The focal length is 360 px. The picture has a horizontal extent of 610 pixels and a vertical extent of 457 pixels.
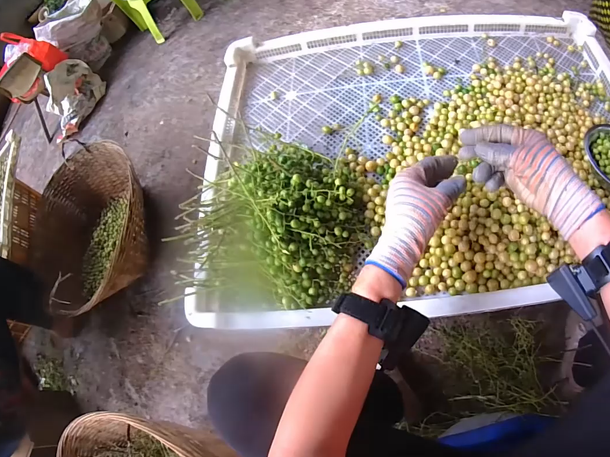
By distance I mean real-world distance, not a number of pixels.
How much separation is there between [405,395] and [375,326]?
38.9cm

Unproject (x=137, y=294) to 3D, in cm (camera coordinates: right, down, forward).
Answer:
(-50.7, 18.8, 97.0)

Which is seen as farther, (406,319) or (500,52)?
(500,52)

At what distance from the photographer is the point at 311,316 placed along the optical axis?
0.472 meters

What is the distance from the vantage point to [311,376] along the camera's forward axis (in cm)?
28.8

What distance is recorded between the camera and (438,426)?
566 millimetres

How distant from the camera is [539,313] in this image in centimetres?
65.2

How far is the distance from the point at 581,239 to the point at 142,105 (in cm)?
153.6

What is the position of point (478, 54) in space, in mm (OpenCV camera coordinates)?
(334, -361, 599)

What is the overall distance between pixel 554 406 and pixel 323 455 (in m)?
0.445

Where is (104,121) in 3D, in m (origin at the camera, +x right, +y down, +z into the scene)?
(-0.941, -0.470, 1.391)

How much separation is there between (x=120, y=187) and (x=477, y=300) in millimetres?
1154

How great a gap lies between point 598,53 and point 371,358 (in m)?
0.747

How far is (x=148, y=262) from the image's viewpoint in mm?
983

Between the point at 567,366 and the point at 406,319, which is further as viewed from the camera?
the point at 567,366

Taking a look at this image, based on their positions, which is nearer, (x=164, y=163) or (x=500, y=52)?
(x=500, y=52)

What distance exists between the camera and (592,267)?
25.9cm

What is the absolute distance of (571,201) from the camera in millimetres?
273

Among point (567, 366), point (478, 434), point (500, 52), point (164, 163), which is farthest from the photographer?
point (164, 163)

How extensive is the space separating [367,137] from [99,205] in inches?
38.82

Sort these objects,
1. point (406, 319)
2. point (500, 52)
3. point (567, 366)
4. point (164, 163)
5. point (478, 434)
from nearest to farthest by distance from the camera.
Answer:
point (406, 319), point (478, 434), point (567, 366), point (500, 52), point (164, 163)

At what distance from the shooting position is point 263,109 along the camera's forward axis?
68.7 centimetres

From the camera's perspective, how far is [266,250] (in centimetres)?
46.4
